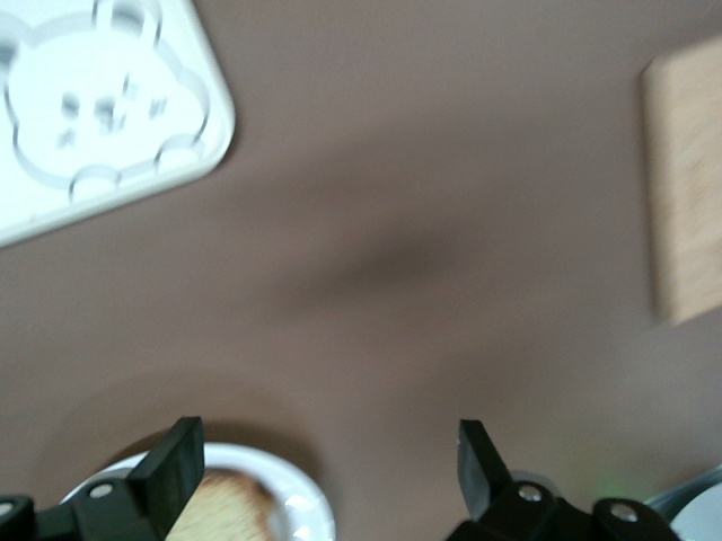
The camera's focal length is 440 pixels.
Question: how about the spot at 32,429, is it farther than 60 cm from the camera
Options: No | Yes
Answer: No

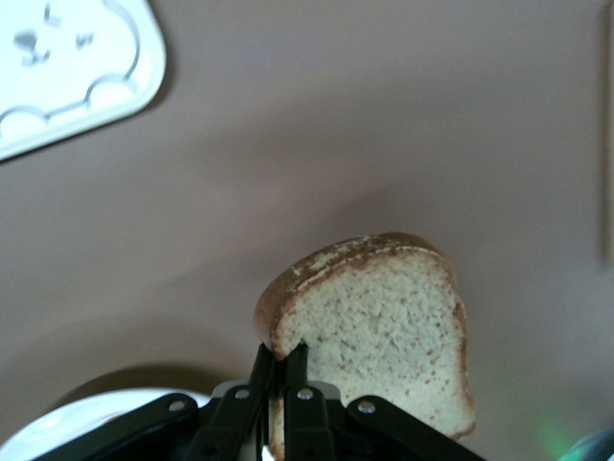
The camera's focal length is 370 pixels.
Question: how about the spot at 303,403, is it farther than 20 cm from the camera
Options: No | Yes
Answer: No

